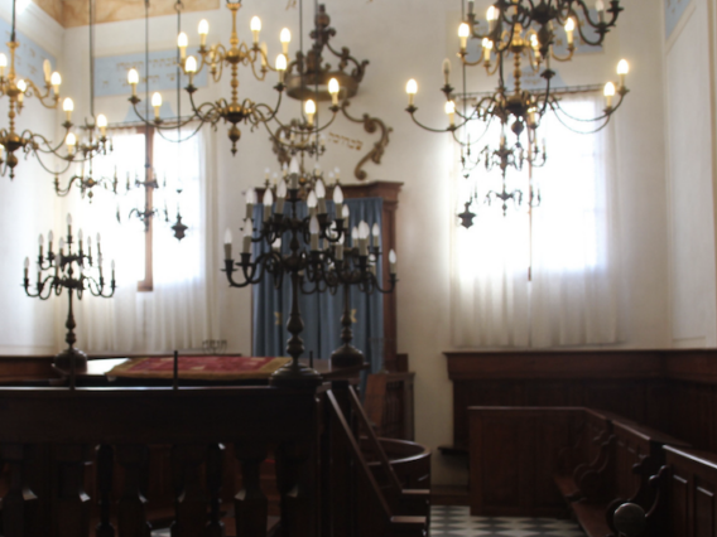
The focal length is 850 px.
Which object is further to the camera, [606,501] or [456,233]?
[456,233]

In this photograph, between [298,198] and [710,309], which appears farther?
[710,309]

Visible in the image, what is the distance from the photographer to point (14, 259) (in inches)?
383

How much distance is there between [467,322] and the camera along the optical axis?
33.2 feet

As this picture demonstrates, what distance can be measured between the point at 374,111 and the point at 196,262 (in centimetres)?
289

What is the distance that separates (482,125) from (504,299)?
2135 millimetres

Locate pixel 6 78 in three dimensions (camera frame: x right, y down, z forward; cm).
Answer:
(-287, -156, 680)

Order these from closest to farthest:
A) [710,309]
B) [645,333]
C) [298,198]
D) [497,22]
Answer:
1. [298,198]
2. [497,22]
3. [710,309]
4. [645,333]

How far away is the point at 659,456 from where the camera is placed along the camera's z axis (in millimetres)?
4459

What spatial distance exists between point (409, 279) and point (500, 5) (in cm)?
538

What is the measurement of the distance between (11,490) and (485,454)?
6008 mm

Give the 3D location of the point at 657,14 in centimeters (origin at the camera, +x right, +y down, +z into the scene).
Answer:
(333, -285, 1019)

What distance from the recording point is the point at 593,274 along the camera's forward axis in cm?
997

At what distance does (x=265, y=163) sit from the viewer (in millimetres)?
10672

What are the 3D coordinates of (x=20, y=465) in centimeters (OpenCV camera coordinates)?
(-89, 52, 215)

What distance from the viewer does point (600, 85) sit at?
10.2 metres

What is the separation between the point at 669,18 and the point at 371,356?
4.90m

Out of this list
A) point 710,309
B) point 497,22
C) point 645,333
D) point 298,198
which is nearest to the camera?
point 298,198

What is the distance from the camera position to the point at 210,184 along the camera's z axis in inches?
421

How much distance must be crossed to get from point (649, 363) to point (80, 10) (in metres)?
8.36

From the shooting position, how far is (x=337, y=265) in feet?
19.0

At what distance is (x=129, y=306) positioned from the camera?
10674 mm

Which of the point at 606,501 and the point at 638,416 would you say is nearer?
the point at 606,501
